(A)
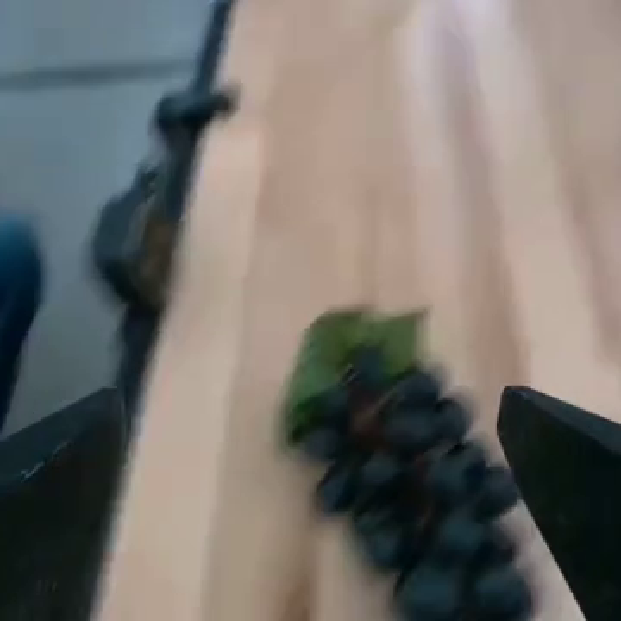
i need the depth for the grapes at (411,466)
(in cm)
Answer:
20.6
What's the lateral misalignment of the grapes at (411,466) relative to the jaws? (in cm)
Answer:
right by 4.6
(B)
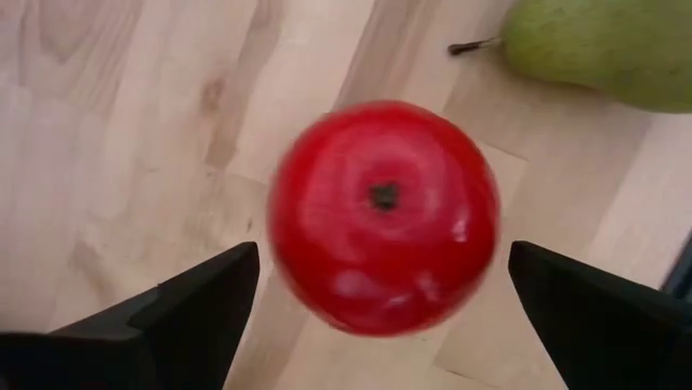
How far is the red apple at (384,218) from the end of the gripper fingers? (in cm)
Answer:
2.6
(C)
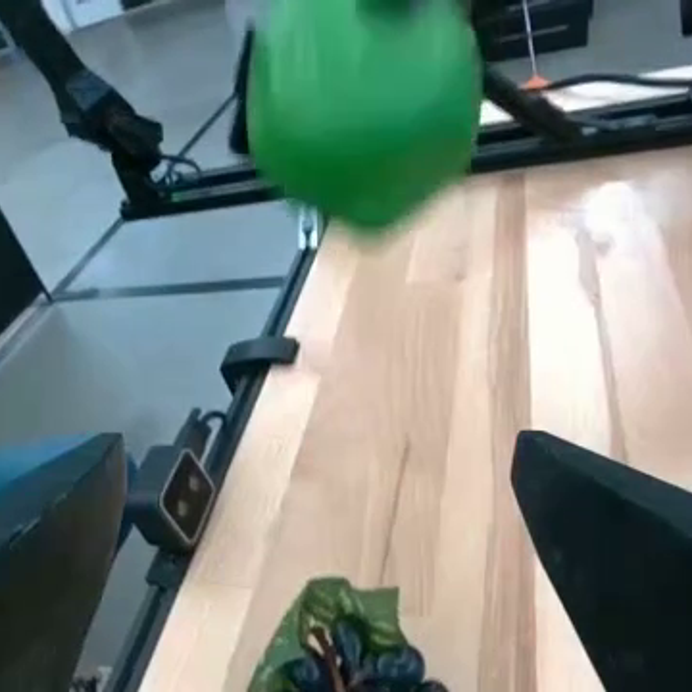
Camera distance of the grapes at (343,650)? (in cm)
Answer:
25.6
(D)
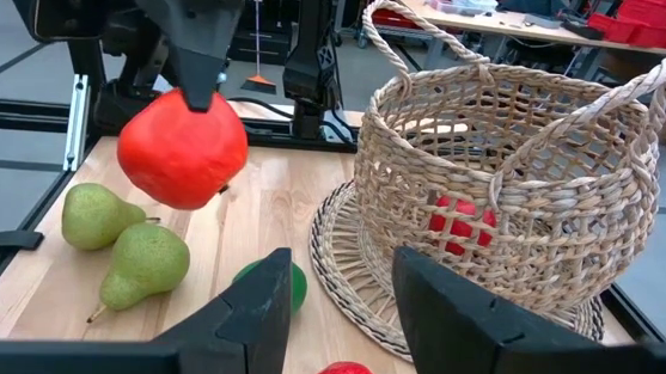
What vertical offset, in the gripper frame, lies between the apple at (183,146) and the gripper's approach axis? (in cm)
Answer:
up by 0.7
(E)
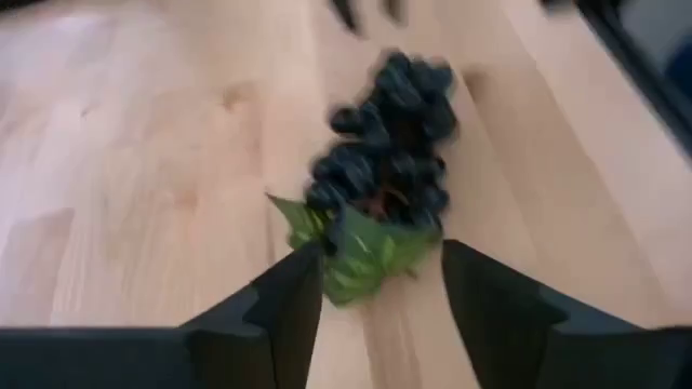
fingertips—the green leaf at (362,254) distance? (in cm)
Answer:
2.9
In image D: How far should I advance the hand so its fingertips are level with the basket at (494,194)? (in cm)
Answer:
19.4
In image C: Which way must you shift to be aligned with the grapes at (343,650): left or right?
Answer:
right
